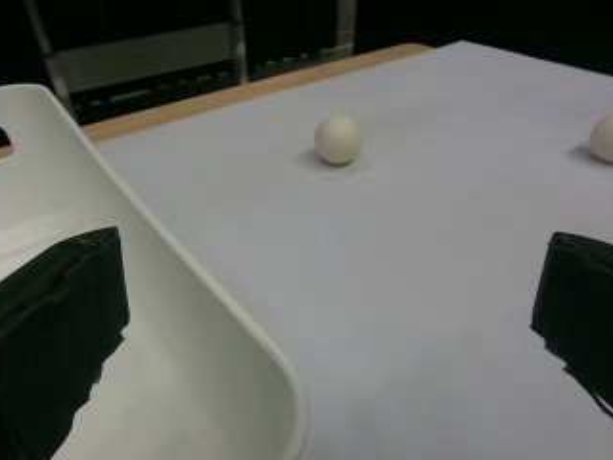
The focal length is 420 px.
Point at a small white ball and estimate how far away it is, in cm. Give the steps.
Position in the image: (338, 138)
Endpoints: (338, 115), (338, 163)
Apparent span = 163 - 115 = 48 px
Physical span: about 4.0 cm
Distance = focal length * physical span / apparent span = 420 * 4.0 / 48 = 35.0 cm
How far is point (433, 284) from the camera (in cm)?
25.0
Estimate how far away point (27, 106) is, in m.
0.255
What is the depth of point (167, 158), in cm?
37.5
